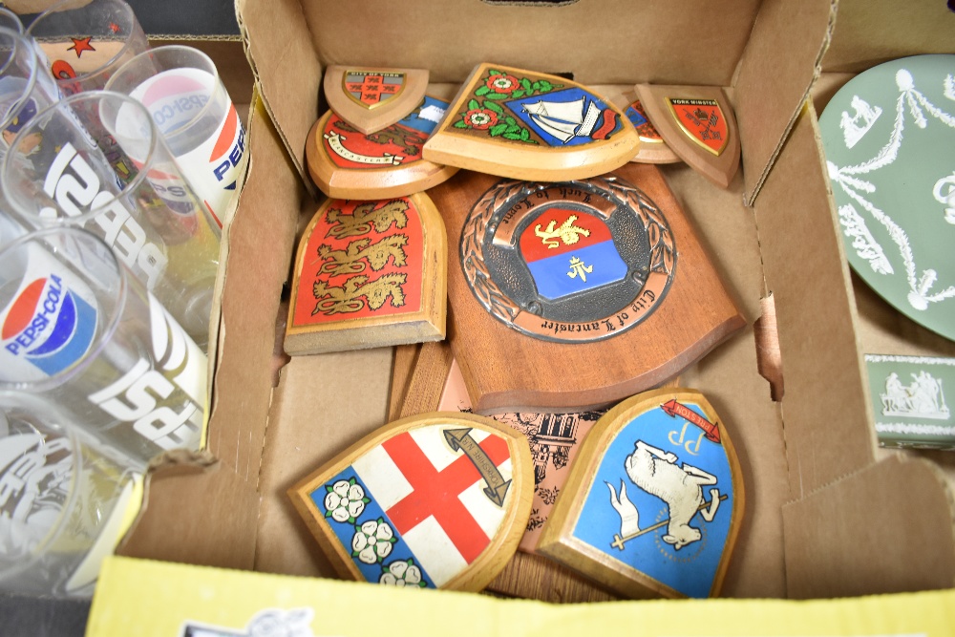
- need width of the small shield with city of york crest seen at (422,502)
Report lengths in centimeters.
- It measures about 13.7 centimeters.
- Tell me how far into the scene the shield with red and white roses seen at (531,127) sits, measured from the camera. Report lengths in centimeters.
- I'd say 60.4 centimeters.
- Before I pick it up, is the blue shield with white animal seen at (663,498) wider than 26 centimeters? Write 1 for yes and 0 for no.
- 0
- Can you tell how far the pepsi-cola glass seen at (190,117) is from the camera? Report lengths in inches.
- I'd estimate 21.9 inches.
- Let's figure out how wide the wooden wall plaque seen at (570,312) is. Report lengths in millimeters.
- Maybe 189 millimeters.
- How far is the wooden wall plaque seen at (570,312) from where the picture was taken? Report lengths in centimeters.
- Looks like 58.7 centimeters.
